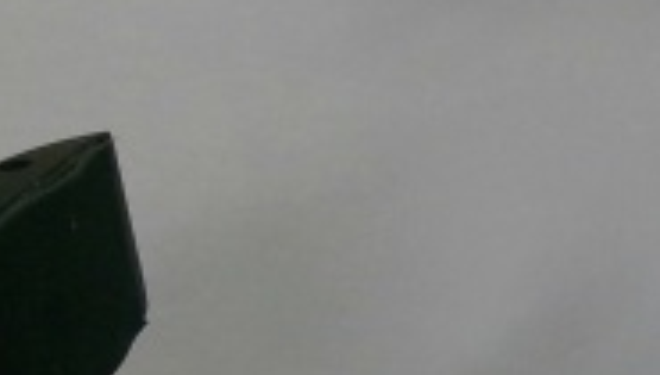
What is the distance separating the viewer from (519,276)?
0.608 ft

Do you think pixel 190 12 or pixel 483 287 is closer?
pixel 483 287

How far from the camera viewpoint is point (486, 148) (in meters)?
0.210

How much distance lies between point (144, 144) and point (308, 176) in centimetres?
4.6

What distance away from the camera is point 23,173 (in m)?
0.084

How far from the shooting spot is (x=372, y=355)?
17.7cm

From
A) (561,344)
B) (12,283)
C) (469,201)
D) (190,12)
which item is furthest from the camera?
(190,12)

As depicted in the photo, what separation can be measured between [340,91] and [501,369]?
9.6 centimetres

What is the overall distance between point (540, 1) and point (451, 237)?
3.76 inches

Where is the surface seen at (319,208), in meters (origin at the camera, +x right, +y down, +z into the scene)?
(-0.002, 0.006, 0.203)

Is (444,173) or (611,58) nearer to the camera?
(444,173)

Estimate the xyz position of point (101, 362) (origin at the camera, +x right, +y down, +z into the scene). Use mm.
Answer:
(-24, 19, 87)

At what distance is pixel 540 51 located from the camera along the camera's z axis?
23.1 cm

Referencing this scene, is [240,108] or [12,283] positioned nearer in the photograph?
[12,283]

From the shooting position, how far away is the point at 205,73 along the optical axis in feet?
0.776

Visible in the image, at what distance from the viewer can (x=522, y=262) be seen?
188mm

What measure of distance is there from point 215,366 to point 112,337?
0.093 m

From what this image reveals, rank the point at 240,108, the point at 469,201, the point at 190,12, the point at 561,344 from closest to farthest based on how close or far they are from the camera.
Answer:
the point at 561,344 < the point at 469,201 < the point at 240,108 < the point at 190,12

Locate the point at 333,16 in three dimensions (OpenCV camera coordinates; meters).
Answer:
(0.002, -0.053, 0.248)

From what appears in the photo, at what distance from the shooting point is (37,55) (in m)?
0.247

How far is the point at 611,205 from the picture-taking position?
0.195 m

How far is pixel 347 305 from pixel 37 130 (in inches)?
4.05

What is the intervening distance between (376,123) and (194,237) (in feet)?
0.192
